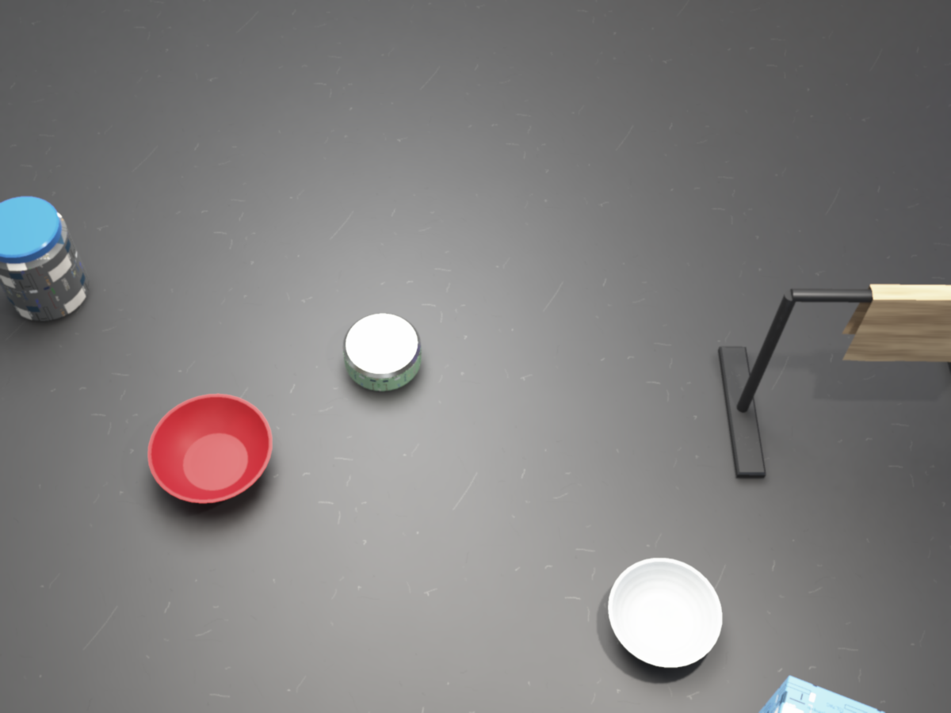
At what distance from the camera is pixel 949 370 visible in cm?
129.9

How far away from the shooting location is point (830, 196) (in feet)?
4.71

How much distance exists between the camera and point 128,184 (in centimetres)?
141.9

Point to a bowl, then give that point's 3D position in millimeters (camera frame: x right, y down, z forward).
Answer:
(210, 448), at (-279, 97, 1222)

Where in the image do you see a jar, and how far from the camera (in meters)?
[39,261], 1.226 meters

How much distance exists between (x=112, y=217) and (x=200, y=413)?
316 mm

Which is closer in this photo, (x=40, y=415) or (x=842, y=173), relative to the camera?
(x=40, y=415)

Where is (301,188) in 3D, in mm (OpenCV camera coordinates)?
(-213, -206, 1422)

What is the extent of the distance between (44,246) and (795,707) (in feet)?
2.83

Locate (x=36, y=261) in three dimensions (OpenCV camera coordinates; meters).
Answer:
(-0.464, -0.101, 1.224)

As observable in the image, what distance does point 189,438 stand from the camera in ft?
4.01

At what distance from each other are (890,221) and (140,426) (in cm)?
91.5

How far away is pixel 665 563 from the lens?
1.14 m

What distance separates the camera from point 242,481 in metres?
1.20

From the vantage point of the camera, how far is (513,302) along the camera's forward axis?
4.389 ft

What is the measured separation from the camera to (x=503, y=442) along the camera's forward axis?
1.24 meters

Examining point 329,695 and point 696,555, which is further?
point 696,555

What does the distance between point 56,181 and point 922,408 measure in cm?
105.0
